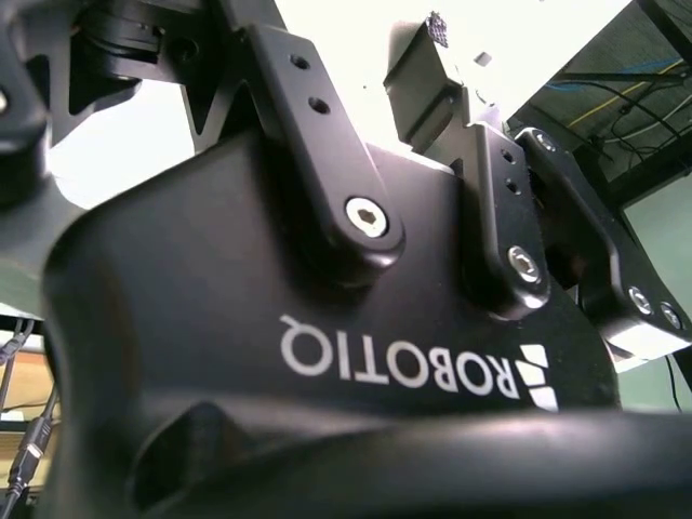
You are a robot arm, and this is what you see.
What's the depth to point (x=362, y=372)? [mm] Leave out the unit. 67
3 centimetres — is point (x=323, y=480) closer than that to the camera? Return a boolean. false
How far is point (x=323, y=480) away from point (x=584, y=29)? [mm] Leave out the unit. 222
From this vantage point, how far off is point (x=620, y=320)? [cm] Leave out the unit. 10.3
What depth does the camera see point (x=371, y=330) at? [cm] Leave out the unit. 7.1
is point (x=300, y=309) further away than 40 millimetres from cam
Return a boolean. true
